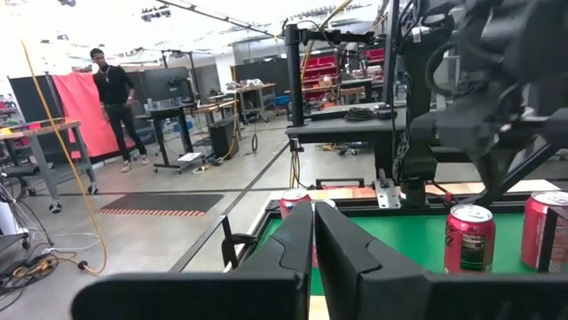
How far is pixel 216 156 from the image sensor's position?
4589 millimetres

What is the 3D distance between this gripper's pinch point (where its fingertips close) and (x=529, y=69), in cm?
27.2

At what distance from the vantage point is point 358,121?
114.0cm

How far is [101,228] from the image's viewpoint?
2.841 meters

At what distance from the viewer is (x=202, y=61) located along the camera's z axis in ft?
18.318

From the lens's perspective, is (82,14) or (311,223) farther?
(82,14)

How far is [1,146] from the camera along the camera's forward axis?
3504mm

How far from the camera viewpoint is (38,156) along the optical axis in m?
3.391

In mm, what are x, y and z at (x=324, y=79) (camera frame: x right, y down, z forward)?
(607, -1333, 4614)

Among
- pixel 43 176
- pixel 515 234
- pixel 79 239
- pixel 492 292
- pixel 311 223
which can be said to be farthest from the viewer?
pixel 43 176

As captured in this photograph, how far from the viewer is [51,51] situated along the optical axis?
4709 millimetres

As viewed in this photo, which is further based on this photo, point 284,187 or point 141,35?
point 141,35

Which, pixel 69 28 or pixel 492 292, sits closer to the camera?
pixel 492 292

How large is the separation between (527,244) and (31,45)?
20.540 feet

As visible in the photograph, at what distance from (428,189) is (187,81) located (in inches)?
158.96

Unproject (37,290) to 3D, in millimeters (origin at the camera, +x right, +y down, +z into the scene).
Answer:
(-1783, 913, 2041)

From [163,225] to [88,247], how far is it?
25.34 inches

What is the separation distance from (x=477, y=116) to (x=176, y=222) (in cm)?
281.8

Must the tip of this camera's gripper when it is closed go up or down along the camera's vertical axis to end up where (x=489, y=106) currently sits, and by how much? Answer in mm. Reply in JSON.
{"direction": "up", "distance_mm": 80}

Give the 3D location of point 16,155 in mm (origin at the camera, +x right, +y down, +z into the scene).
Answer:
(-3368, -94, 3547)

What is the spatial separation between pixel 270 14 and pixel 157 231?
176.38 inches

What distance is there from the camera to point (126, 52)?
17.249 feet

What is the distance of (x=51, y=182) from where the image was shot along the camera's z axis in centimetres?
348.0

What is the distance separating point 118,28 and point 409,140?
6006mm

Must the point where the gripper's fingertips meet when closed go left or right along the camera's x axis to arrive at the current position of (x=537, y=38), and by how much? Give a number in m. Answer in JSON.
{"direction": "right", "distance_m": 0.200}

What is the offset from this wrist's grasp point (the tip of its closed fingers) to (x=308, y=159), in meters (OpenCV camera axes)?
(0.292, -0.062, 3.880)

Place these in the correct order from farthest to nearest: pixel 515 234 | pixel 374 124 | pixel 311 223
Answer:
pixel 374 124 → pixel 515 234 → pixel 311 223
